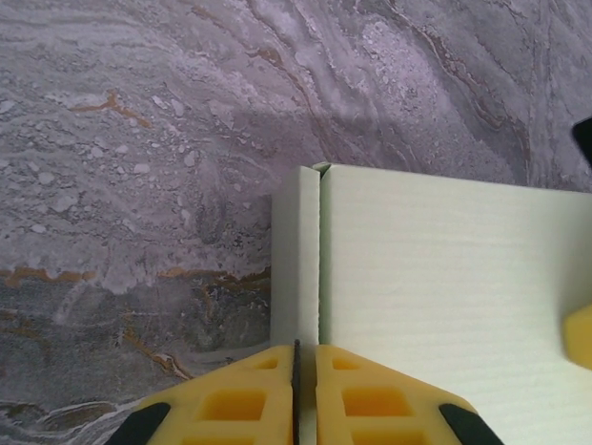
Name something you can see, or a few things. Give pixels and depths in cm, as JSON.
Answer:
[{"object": "wide panel", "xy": [447, 284], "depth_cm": 10.6}]

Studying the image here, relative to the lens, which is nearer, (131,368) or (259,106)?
(131,368)

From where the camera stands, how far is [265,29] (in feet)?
0.476

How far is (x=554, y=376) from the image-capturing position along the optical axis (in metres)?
0.116

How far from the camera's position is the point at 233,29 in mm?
137

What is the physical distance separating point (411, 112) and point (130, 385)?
0.562ft

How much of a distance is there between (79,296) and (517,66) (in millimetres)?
308

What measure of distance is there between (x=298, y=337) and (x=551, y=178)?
0.282m

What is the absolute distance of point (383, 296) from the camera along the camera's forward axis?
0.098 m

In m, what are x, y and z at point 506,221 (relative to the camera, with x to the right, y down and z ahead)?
(0.068, 0.000, 0.120)

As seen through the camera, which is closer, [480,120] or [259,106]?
[259,106]

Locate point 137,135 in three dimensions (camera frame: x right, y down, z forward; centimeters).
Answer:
(-4.8, -2.6, 11.3)

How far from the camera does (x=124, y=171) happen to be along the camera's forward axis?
110 mm

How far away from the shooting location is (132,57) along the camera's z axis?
0.115m

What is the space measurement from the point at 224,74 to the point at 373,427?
0.391 ft

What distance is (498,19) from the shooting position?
262mm

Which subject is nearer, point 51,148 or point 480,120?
point 51,148

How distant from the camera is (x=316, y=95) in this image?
0.156 metres
